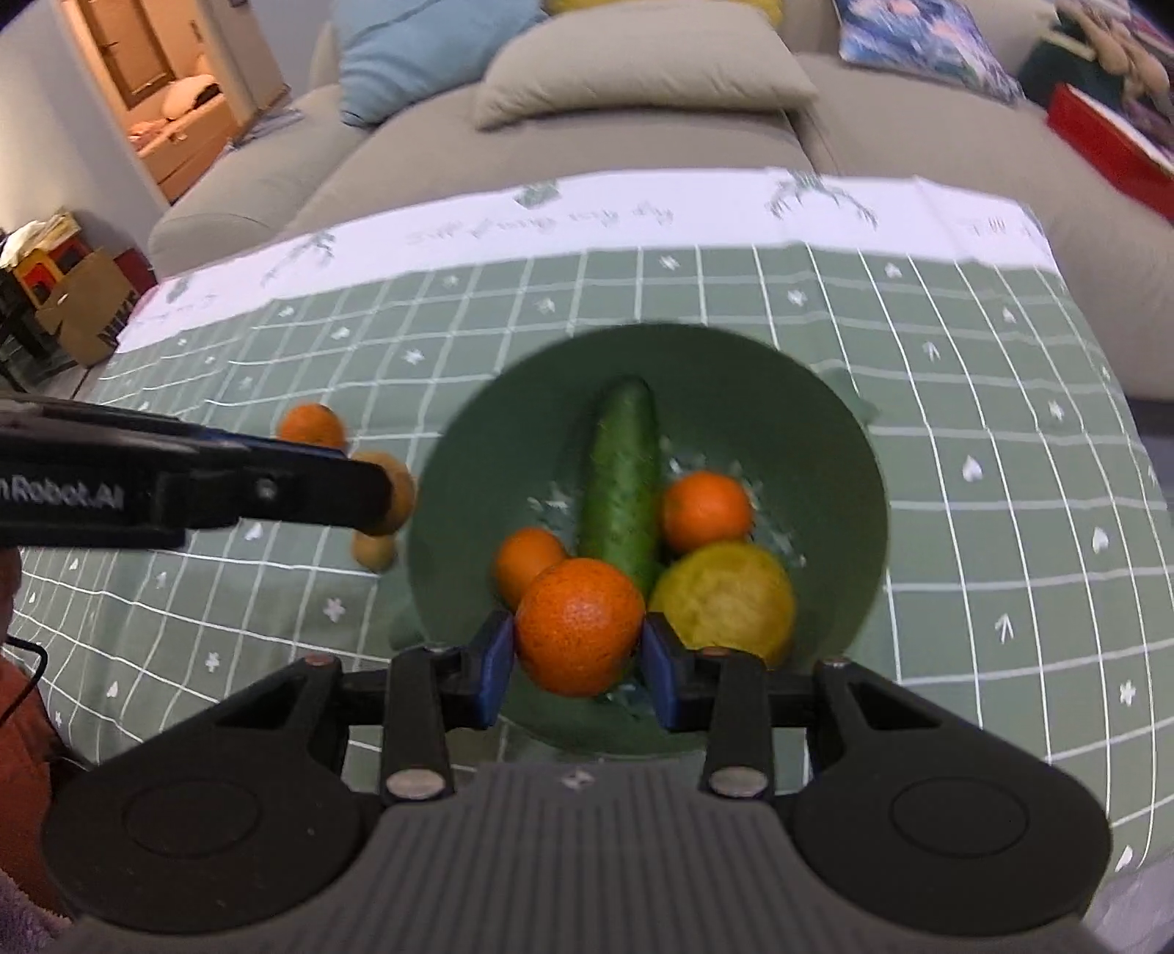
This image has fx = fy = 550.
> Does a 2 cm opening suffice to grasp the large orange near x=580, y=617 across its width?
no
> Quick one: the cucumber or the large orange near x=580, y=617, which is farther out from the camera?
cucumber
